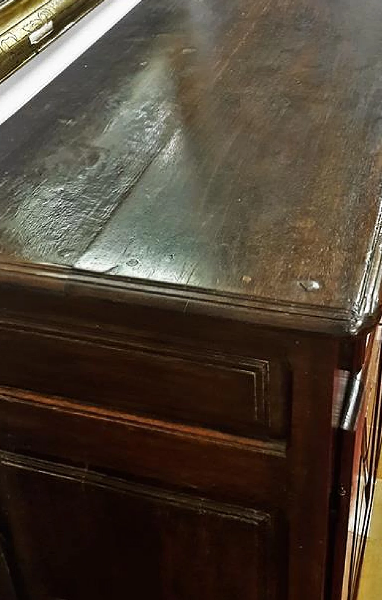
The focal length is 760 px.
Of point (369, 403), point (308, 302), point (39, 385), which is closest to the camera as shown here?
point (308, 302)

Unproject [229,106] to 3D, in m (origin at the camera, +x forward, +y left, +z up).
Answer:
(0.97, -0.05, 0.25)

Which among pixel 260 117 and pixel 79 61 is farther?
pixel 79 61

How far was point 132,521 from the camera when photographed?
2.93 feet

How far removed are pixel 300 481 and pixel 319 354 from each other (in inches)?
6.7

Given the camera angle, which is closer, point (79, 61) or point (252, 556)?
point (252, 556)

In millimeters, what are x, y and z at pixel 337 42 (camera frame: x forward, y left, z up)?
(1115, -215, 376)

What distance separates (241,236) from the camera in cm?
72

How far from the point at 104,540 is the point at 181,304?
417 millimetres

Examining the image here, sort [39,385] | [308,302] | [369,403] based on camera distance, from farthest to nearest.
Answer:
[369,403] > [39,385] > [308,302]

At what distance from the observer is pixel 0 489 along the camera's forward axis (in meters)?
0.94

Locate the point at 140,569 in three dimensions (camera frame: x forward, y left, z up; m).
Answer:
(0.94, 0.06, -0.33)

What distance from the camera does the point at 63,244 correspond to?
0.73 m

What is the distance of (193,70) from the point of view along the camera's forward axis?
1.06 metres

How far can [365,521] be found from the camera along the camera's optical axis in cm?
128

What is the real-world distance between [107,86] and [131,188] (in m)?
0.29

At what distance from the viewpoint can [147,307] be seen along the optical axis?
669mm

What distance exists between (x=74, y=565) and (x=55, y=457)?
0.62ft

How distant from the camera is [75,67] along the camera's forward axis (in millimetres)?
1099

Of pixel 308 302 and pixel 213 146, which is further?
pixel 213 146

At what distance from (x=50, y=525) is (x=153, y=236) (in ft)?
1.41

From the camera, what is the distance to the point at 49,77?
1.06 metres

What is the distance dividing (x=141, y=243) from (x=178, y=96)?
35cm
